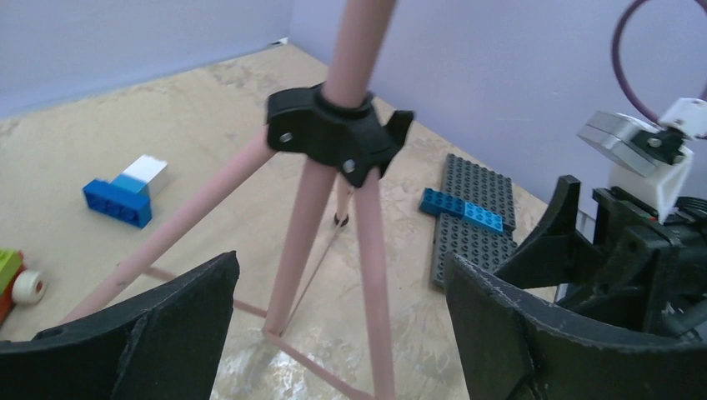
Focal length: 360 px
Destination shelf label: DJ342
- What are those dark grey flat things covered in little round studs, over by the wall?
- They are toy building-brick baseplates.
- Which is more close to camera, the spot at 184,71 or the spot at 689,43? Reply in plain English.
- Checking the spot at 184,71 against the spot at 689,43, the one with less depth is the spot at 689,43.
- For the spot @ 338,137 and the spot at 218,232, which is farther from the camera? Reply in plain English.
- Looking at the spot @ 338,137 and the spot at 218,232, the one further back is the spot at 218,232.
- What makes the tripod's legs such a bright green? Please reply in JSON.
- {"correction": "The tripod's legs aren't bright green; they are a pale pink."}
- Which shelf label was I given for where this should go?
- The shelf label is DJ342.
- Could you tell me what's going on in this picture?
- A pale pink tripod-like stand with a black joint rises from a light, speckled surface, with the dark fingers of a gripper in the foreground. Toy bricks and studded plates are scattered around it, and part of another black device with a cable is at the right. Plain pale walls or panels close off the back.
